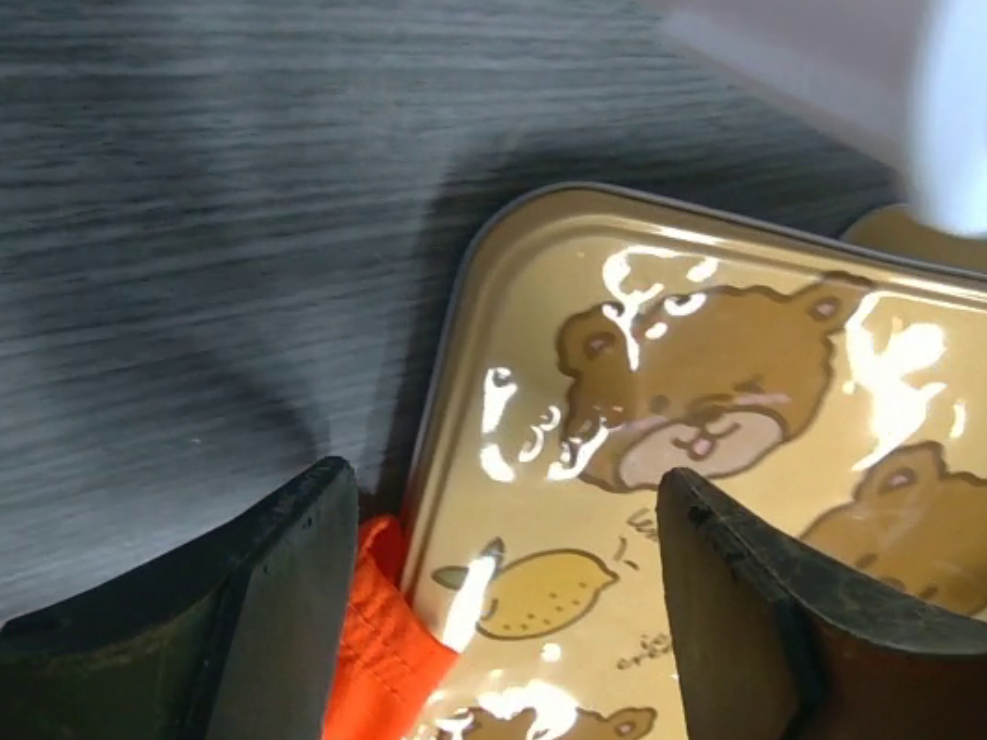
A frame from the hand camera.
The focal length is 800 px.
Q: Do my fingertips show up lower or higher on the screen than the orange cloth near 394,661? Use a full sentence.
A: In the photo, the fingertips appear higher than the orange cloth near 394,661.
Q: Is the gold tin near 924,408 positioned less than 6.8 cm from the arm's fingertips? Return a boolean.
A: false
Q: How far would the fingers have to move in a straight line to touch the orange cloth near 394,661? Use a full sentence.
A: From the fingertips, the distance to the orange cloth comes to 4.6 cm.
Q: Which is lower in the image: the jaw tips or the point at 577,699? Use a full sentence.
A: The point at 577,699 is lower in the image.
